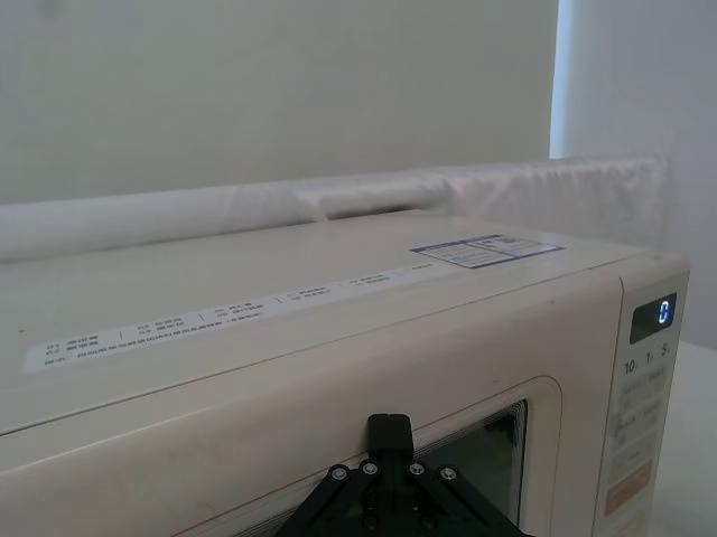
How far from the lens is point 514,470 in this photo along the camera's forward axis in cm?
23.9

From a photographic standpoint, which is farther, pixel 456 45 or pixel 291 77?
pixel 456 45

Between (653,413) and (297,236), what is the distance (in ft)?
0.999

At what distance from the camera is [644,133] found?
80.9cm

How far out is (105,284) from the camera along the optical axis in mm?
268

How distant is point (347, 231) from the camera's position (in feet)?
1.339

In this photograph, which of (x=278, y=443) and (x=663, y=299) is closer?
(x=278, y=443)

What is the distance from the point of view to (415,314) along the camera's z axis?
20.1cm

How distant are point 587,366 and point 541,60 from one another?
73.9 cm

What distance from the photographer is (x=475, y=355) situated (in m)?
0.194

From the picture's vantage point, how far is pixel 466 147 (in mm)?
736

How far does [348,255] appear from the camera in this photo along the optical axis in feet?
1.039

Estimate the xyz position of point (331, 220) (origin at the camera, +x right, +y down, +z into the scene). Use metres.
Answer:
(-0.033, -0.051, 0.470)

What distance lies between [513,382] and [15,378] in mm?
209

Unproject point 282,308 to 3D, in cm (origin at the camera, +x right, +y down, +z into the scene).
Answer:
(-3.8, 1.9, 21.4)

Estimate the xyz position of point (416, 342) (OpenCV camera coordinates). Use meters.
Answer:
(0.022, 0.030, 0.182)

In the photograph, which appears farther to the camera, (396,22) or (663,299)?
(396,22)

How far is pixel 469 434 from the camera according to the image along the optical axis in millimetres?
206

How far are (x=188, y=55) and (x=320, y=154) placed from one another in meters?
0.189

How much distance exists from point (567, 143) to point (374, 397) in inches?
35.01

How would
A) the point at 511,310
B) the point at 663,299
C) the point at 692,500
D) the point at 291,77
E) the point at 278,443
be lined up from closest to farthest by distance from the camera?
1. the point at 278,443
2. the point at 511,310
3. the point at 663,299
4. the point at 692,500
5. the point at 291,77

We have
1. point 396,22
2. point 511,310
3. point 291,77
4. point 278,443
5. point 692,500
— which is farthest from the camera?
point 396,22

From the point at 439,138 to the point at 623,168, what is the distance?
13.18 inches
